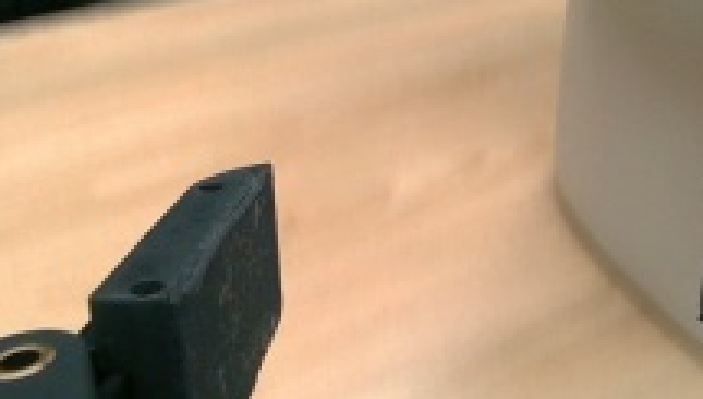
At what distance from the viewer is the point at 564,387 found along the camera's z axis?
0.23 metres

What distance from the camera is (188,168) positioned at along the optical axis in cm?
32.9

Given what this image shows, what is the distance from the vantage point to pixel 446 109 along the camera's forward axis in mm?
353

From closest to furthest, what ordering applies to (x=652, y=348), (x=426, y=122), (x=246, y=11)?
1. (x=652, y=348)
2. (x=426, y=122)
3. (x=246, y=11)

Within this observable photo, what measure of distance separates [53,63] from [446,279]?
263mm

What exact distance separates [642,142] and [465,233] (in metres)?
0.08

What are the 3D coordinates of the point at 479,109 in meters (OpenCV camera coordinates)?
(0.065, -0.045, 0.351)

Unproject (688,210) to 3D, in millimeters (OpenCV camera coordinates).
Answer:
(110, 4, 222)

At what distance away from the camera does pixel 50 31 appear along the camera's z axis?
17.17 inches

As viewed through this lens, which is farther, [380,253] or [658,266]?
[380,253]

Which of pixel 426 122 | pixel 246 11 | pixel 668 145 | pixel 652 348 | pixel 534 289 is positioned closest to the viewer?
pixel 668 145

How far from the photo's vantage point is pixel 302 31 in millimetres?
420

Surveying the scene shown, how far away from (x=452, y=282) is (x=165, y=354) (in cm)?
20.2

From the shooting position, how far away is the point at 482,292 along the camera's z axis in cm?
26.2

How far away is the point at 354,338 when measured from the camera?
0.25 meters

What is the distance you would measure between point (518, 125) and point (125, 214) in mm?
182

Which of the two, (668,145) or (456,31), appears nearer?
(668,145)

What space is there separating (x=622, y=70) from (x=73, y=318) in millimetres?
210

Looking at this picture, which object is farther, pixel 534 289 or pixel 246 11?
pixel 246 11

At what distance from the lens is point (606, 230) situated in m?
0.27

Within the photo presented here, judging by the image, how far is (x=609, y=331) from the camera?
0.801 feet

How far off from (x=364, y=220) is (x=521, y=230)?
2.54 inches

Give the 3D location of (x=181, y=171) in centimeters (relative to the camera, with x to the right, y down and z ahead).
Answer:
(-7.5, -1.3, 32.8)
